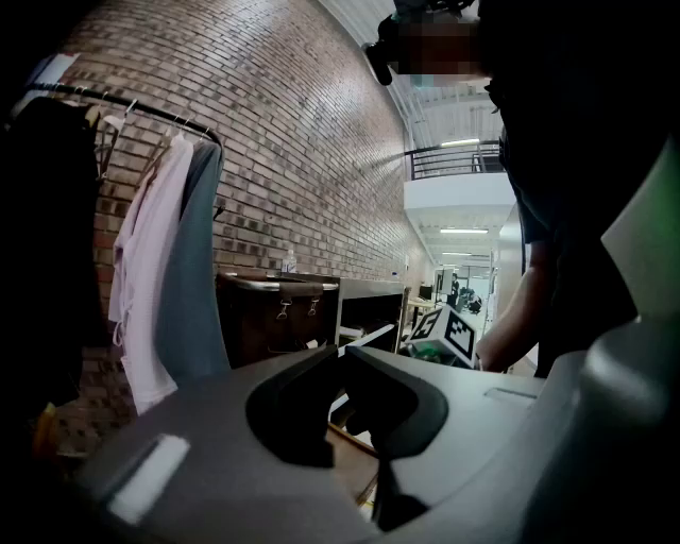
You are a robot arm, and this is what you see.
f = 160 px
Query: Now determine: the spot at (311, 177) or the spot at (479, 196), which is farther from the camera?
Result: the spot at (479, 196)
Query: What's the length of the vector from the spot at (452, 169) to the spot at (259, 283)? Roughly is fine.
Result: 3.9m
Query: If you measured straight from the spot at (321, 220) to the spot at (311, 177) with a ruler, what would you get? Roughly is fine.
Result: 0.3m
